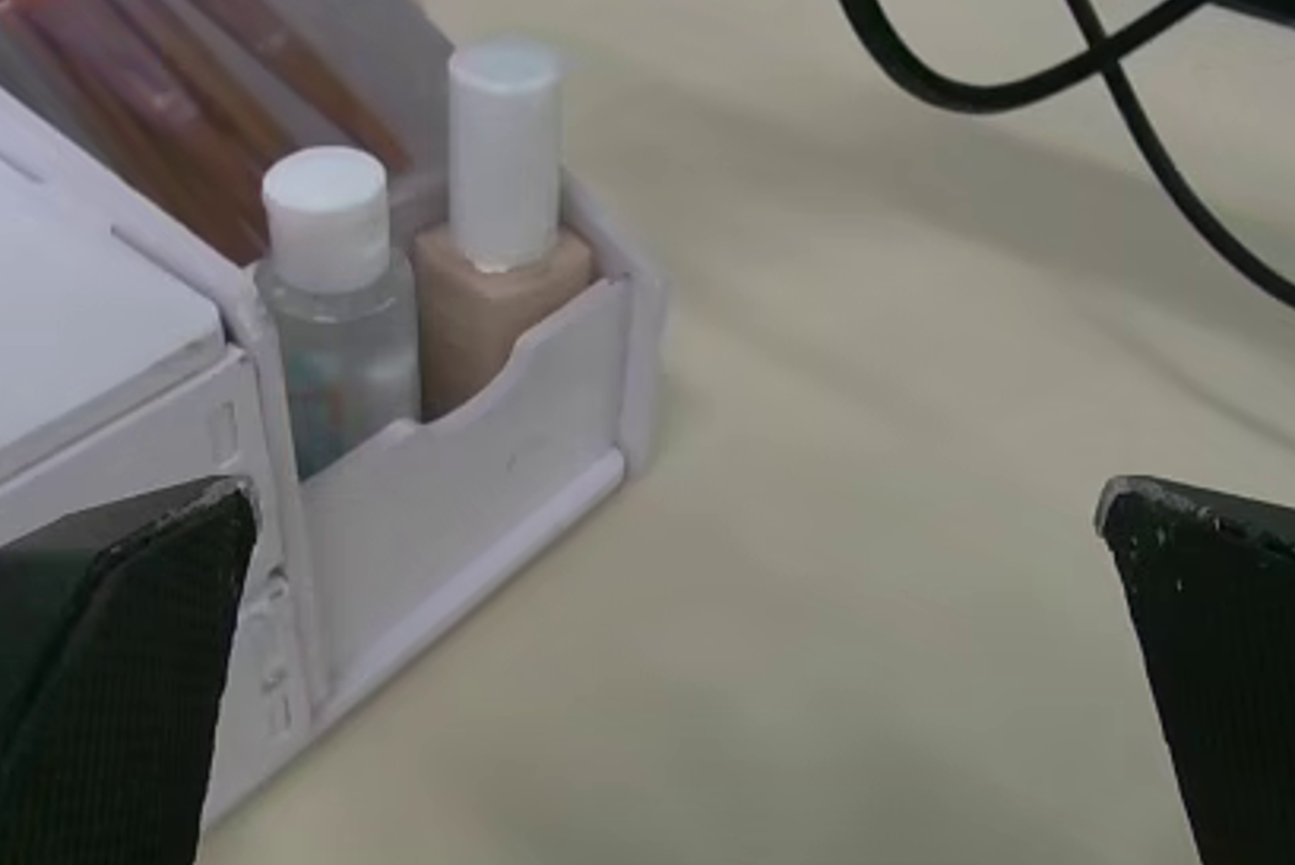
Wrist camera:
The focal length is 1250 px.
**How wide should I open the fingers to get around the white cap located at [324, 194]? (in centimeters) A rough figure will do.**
2 cm.

